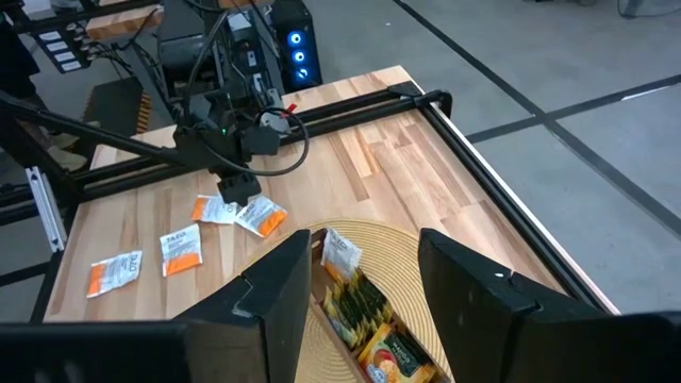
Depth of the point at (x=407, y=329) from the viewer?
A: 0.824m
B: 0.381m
B: 0.381m

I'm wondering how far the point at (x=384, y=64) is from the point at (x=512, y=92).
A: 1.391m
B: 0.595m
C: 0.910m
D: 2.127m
C: 0.910m

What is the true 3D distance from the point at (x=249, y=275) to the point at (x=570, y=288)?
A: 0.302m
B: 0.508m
B: 0.508m

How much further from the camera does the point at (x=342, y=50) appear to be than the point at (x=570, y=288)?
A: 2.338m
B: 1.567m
A: 2.338m

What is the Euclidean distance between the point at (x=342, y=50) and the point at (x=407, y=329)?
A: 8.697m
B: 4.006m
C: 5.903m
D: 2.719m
D: 2.719m

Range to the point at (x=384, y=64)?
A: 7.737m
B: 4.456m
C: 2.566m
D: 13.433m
C: 2.566m

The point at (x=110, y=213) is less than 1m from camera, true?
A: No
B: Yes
B: Yes

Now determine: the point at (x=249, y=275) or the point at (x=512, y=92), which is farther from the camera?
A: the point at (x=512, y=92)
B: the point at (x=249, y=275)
A: the point at (x=512, y=92)

